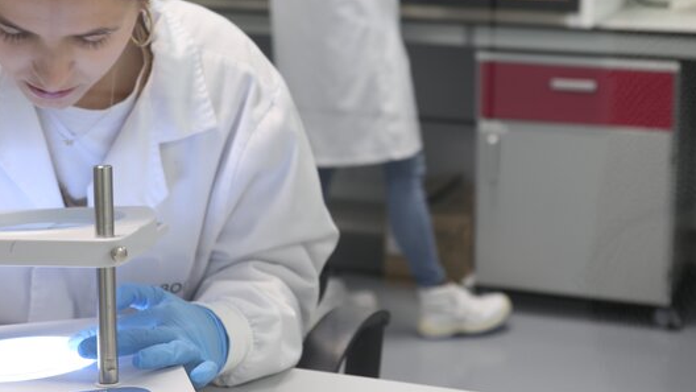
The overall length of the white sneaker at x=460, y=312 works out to 0.26 m.
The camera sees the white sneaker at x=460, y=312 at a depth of 4.33 m.
